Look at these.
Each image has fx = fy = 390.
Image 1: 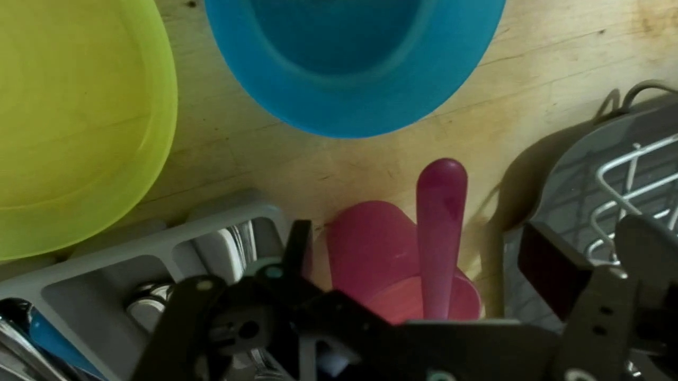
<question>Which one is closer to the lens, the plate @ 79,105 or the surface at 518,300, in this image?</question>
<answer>plate @ 79,105</answer>
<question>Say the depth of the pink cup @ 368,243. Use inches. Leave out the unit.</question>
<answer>9</answer>
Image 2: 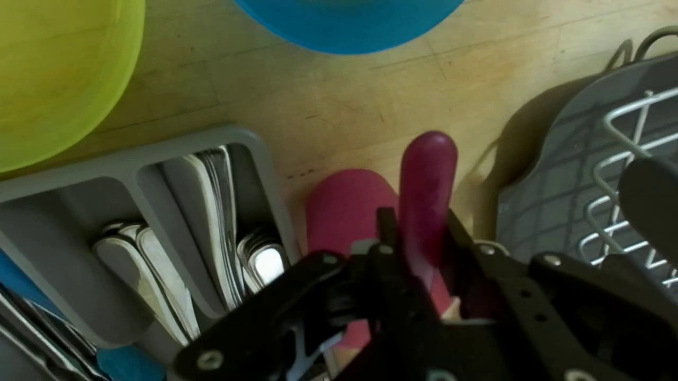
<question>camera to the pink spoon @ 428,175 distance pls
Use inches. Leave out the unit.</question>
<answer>5</answer>
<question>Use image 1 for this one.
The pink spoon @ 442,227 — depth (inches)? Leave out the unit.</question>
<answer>6</answer>
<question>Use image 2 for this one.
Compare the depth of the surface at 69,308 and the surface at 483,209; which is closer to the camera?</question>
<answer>surface at 69,308</answer>
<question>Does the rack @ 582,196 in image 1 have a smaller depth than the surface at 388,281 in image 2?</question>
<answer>No</answer>
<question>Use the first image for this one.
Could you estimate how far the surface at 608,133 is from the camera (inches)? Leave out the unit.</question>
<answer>9</answer>
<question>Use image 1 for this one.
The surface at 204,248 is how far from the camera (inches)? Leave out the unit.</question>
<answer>8</answer>
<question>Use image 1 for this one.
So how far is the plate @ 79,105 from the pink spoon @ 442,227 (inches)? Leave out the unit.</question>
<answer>7</answer>
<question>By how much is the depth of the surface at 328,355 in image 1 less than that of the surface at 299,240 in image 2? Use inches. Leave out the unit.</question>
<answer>7</answer>
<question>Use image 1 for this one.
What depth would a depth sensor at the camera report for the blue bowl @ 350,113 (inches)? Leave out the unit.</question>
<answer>7</answer>
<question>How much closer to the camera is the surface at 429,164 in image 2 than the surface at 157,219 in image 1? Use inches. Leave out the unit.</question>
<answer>3</answer>
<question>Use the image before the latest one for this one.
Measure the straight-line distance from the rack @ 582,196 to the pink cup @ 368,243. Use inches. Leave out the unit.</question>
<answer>6</answer>
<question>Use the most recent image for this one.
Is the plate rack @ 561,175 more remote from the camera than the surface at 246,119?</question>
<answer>Yes</answer>
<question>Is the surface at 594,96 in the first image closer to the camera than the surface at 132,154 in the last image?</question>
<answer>No</answer>
